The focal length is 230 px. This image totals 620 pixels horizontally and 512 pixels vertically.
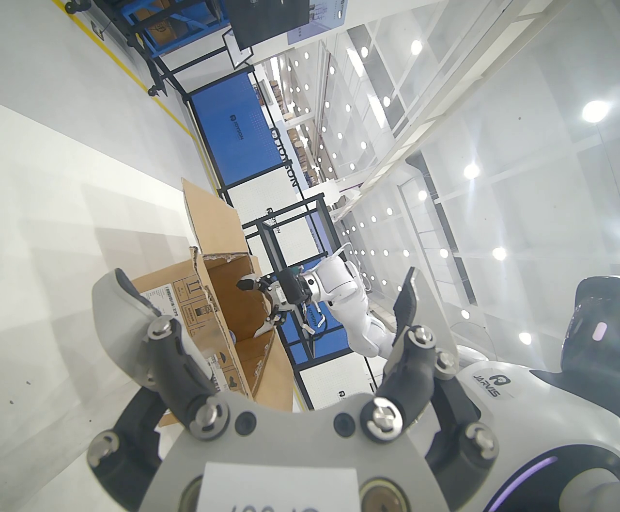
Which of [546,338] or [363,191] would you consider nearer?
[546,338]

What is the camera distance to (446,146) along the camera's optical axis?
428.3 centimetres

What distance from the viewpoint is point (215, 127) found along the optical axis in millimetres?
3386

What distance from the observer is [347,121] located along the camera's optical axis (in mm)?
5400

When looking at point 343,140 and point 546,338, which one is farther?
point 343,140

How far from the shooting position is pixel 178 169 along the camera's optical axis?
2.35 metres

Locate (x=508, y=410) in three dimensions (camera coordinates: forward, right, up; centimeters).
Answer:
(36.0, 35.9, -25.3)

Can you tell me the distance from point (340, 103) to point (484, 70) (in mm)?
2841

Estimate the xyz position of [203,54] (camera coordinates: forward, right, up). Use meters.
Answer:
(2.802, -1.182, 2.630)

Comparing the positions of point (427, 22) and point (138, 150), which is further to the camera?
point (427, 22)

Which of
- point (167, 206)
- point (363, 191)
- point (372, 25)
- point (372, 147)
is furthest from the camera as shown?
point (363, 191)

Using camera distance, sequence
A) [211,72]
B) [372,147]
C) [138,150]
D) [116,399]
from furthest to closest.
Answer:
[372,147], [211,72], [138,150], [116,399]

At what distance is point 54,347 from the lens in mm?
245

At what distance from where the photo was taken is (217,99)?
3.36 metres

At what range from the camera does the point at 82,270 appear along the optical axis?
0.32 meters

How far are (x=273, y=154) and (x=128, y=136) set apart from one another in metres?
2.02

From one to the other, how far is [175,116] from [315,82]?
354.0 cm

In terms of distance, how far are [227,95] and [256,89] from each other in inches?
17.53

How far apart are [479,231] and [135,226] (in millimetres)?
5416

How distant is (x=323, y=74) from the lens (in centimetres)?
472.4

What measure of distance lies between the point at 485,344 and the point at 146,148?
6.66 m

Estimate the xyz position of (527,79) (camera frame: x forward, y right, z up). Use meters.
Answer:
(2.895, 3.274, 2.551)

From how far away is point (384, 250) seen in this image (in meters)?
6.51
